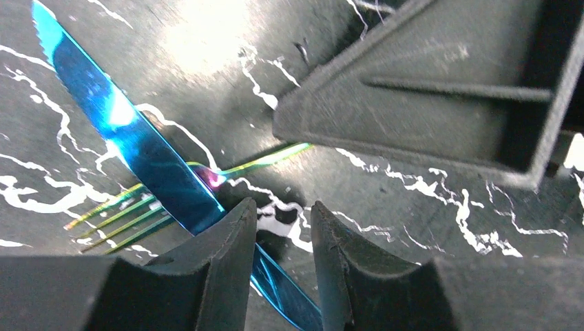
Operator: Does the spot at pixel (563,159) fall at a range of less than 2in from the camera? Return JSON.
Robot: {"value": false}
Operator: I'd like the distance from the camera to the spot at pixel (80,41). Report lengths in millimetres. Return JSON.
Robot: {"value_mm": 116}
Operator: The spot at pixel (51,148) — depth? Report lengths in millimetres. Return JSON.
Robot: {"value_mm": 121}
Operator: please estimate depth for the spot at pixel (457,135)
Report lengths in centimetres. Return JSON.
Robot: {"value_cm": 9.2}
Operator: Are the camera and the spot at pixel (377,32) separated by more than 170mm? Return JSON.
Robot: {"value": false}
